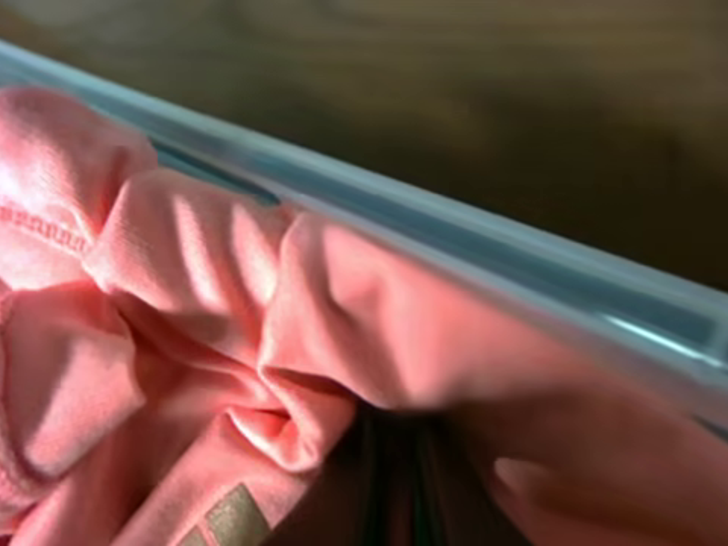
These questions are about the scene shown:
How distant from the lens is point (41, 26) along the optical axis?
0.53 m

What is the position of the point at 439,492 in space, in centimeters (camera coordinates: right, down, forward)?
(1.0, 2.8, 6.3)

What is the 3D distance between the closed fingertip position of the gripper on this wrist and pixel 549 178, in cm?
14.4

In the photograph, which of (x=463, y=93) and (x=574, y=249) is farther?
(x=463, y=93)

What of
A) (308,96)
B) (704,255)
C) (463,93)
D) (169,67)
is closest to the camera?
(704,255)

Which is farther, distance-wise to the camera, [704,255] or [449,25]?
[449,25]

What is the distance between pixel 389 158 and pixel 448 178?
3.6 centimetres

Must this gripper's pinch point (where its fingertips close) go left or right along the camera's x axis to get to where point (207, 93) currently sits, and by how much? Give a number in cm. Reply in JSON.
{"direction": "left", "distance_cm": 11.1}

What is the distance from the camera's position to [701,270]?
0.16 meters

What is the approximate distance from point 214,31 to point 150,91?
2.71 inches

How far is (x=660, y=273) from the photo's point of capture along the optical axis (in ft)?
0.54

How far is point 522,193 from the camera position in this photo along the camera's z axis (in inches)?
7.93

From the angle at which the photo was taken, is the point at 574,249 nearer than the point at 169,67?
Yes

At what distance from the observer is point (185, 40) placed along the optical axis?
370 mm

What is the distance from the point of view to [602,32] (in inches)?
7.87

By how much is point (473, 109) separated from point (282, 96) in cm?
12.7

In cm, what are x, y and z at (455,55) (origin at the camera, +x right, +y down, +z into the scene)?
(4.5, -10.6, 23.7)

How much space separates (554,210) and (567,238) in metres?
0.01

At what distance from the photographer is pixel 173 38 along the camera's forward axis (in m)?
0.38

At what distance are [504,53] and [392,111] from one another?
6.0 cm

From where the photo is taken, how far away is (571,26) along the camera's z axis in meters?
0.21

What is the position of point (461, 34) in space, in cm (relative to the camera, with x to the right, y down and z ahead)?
(4.9, -11.8, 23.9)

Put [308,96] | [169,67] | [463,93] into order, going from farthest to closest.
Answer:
[169,67] → [308,96] → [463,93]

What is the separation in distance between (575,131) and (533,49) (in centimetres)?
4.8

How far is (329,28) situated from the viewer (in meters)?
0.29

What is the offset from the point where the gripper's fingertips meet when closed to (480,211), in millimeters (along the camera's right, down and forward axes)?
(44, -61, 114)
